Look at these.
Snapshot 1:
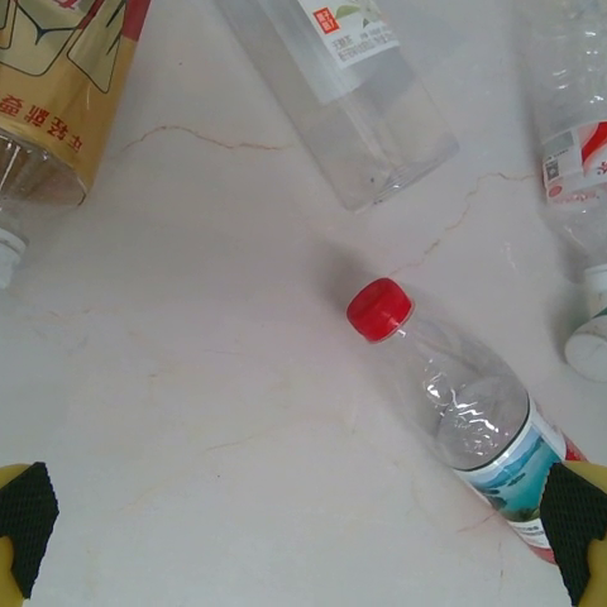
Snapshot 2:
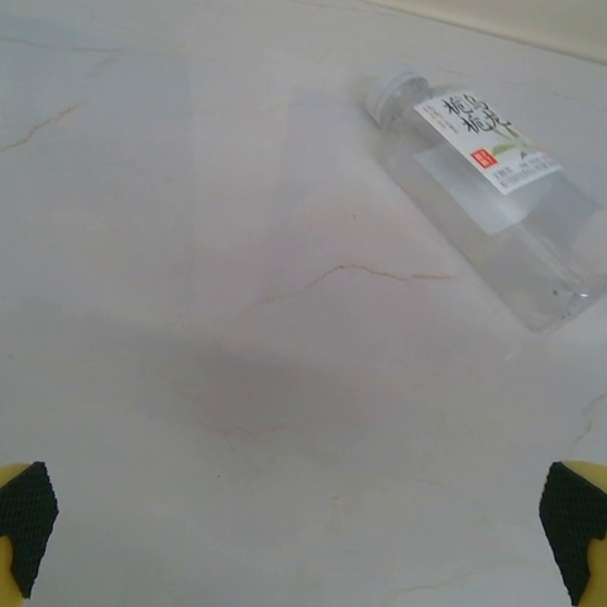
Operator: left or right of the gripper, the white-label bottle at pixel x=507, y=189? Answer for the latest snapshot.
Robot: right
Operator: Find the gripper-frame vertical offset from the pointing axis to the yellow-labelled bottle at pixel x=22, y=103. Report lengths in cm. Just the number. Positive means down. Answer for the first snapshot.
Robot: -6.1
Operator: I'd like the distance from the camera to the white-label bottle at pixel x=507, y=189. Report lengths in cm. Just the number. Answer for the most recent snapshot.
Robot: 27.0
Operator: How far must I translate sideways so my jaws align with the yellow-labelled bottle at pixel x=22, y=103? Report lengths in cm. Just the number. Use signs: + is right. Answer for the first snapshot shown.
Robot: -9.3
